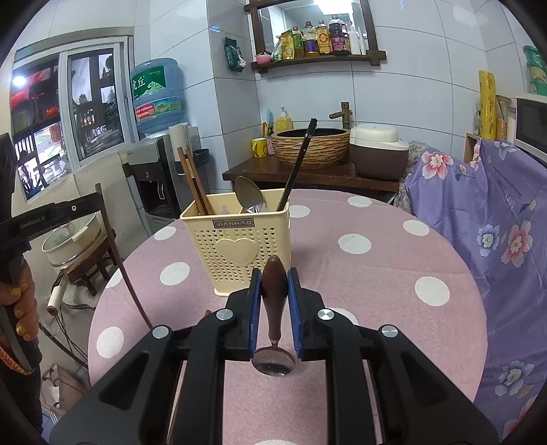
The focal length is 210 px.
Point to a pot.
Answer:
[79,246]

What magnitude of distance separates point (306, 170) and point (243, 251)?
2.145 feet

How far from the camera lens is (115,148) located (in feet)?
2.849

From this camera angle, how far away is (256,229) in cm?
25.4

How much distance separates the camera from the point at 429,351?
0.596 ft

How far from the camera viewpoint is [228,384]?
0.196 m

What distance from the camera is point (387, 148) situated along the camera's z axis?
0.602 metres

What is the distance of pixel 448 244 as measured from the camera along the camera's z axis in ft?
1.143

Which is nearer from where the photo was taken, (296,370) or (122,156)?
(296,370)

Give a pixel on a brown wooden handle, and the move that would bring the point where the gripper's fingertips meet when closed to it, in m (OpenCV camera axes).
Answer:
(274, 301), offset (-0.001, 0.008, -0.019)

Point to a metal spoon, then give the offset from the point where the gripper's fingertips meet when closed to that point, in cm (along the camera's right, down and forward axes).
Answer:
[250, 199], offset (-3.5, -6.8, 16.8)

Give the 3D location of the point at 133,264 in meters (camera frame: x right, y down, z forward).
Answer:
(-0.347, 0.106, 0.425)

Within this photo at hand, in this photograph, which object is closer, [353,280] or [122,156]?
[353,280]

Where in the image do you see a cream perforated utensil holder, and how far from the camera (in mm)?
(239, 246), 269 mm

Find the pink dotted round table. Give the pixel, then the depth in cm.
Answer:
(376, 274), 32.8 cm

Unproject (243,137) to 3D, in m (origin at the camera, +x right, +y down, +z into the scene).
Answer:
(-0.170, -0.469, 1.111)

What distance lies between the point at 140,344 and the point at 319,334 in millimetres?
64

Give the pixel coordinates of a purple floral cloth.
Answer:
(496,240)

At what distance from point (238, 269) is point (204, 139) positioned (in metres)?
0.917

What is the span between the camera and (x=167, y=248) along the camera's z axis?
18.67 inches

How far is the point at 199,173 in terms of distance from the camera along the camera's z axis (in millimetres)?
1060

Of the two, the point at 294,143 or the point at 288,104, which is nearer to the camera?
the point at 294,143

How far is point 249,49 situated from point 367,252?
51.40 inches
